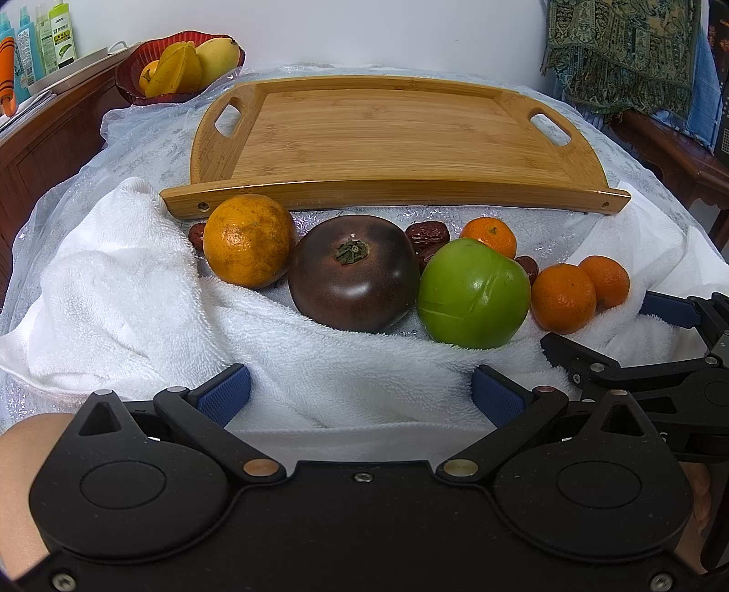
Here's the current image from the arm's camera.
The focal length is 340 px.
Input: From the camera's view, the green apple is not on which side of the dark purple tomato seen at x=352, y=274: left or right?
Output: left
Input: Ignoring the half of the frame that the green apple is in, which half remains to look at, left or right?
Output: left
